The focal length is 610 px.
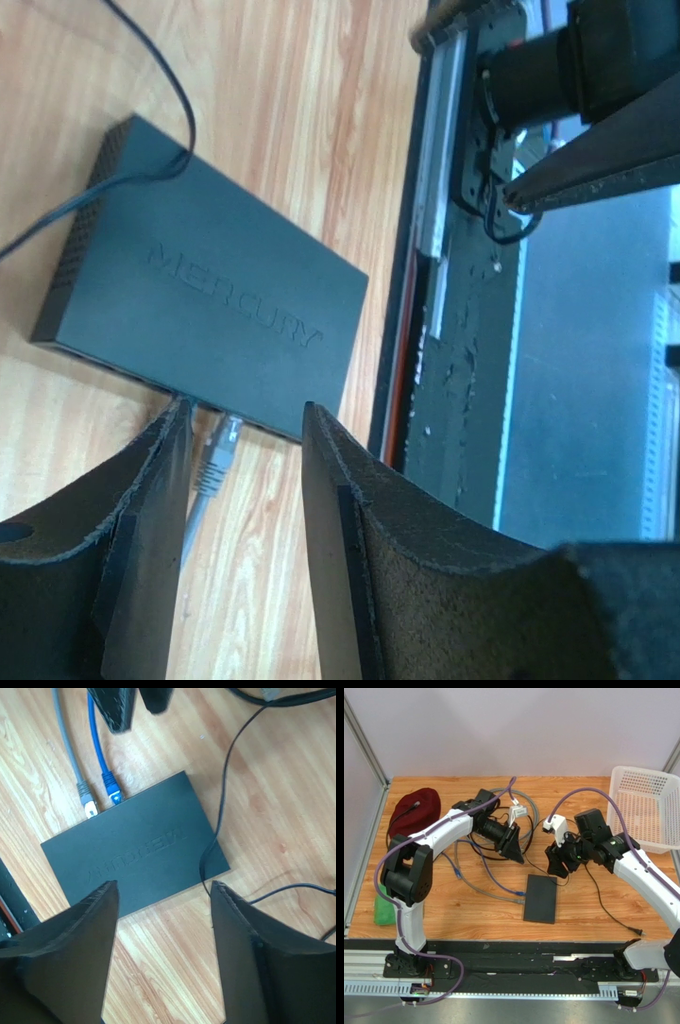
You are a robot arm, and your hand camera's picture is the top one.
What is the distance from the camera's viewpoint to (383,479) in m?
0.10

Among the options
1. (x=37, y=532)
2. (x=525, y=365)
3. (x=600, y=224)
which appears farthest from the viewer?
(x=600, y=224)

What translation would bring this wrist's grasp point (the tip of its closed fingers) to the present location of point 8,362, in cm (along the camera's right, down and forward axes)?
(-10.4, -1.2, 7.2)

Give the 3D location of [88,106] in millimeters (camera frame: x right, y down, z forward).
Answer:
(-107, -99, 248)

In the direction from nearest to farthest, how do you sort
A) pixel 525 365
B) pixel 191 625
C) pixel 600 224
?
pixel 191 625
pixel 525 365
pixel 600 224

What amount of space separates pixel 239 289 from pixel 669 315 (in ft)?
2.38

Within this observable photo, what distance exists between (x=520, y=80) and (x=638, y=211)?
36.7 centimetres

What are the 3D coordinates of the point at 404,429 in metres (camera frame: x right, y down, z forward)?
(0.040, 0.059, 0.416)

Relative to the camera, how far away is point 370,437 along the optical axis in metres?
0.39

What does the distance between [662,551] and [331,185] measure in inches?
13.65

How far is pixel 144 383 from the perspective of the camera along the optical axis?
0.844 feet

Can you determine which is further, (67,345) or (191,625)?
(191,625)

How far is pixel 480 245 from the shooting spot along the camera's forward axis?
0.48 m

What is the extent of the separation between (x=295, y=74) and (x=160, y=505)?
310 mm

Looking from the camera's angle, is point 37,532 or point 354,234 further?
point 354,234

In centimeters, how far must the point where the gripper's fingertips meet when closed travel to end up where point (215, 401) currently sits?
12.1

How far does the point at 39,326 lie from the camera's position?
0.22 meters

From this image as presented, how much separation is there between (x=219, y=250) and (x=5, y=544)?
217 millimetres

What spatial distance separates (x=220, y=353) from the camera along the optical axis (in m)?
0.27

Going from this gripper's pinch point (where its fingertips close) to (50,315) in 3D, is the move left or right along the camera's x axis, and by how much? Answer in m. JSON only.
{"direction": "left", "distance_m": 0.087}

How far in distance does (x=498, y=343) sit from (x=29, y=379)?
366 mm

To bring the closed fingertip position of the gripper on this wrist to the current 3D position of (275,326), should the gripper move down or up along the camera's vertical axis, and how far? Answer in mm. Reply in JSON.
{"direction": "up", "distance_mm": 27}

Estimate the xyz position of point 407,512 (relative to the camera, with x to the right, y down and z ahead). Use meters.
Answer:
(0.009, 0.023, 0.085)

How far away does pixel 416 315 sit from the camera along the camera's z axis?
1.403 ft

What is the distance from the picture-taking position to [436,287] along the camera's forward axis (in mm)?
444

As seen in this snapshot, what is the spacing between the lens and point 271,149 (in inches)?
12.97

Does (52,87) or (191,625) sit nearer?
(52,87)
